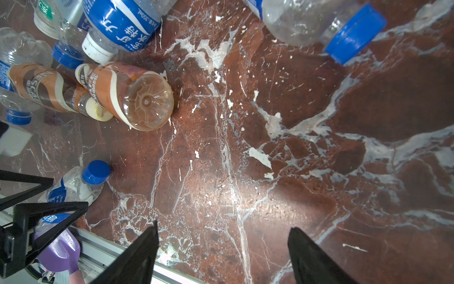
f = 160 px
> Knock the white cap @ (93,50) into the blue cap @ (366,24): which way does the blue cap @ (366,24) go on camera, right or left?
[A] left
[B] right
B
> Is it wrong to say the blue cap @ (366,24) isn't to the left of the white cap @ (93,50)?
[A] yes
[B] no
B
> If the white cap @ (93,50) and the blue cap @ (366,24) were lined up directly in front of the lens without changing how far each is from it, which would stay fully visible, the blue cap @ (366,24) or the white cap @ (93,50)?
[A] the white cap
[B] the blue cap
B
